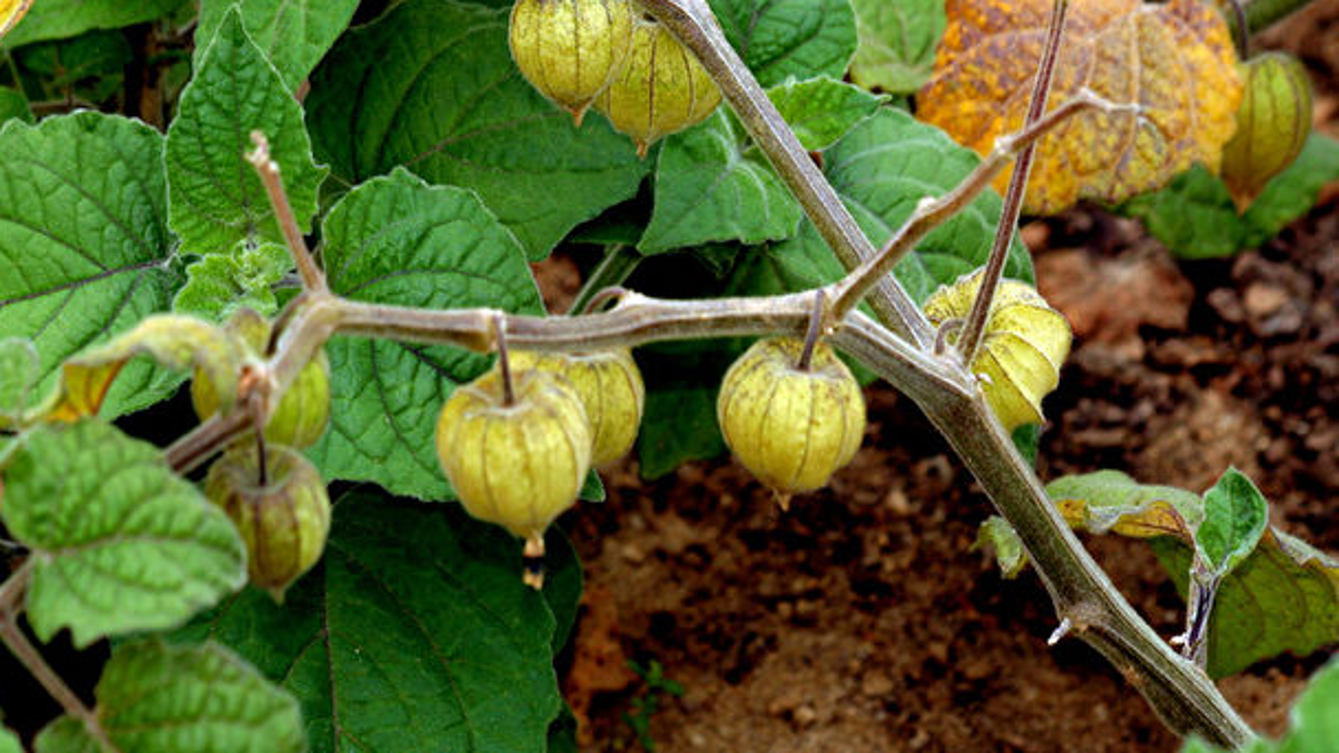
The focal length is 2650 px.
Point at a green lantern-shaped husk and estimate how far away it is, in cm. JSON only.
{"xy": [516, 450], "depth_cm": 50.4}
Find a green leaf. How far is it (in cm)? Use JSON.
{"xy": [18, 252], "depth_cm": 58.9}
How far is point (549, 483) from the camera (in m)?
0.506
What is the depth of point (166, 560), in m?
0.471
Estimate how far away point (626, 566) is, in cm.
75.6
